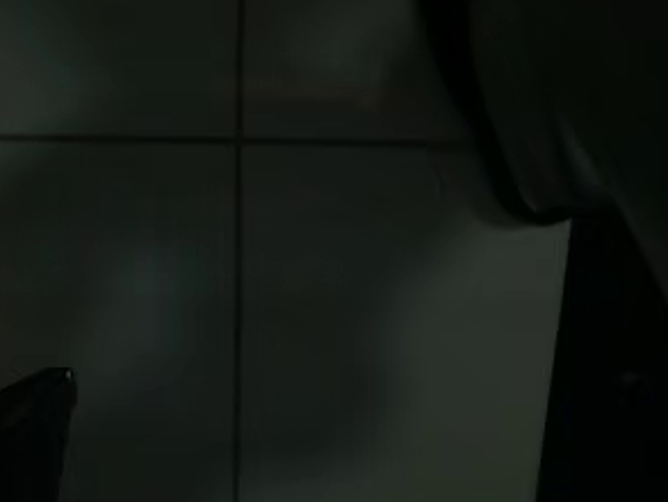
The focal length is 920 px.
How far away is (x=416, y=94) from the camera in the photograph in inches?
22.37

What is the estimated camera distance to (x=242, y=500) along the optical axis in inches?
25.21

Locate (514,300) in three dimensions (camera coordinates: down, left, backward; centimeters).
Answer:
(3.3, -11.9, -61.4)

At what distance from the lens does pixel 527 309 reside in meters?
0.62

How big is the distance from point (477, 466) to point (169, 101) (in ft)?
1.08

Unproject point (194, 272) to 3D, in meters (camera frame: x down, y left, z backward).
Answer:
(0.014, 0.090, -0.587)

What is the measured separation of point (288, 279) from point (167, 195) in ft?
0.31

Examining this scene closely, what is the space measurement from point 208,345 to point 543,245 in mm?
230

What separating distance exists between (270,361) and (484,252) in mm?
159

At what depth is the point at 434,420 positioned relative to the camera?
63.4cm

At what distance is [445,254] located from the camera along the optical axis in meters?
0.60

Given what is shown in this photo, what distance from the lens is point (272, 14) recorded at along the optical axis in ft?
1.79

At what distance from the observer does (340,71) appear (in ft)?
1.83

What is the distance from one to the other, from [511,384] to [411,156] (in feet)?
0.58

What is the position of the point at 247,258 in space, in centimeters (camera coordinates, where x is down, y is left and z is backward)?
(0.6, 5.6, -58.8)

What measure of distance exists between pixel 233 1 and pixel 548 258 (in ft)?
0.85

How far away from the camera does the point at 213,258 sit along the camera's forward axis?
0.58 metres

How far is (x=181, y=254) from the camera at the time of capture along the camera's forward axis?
58.2 cm
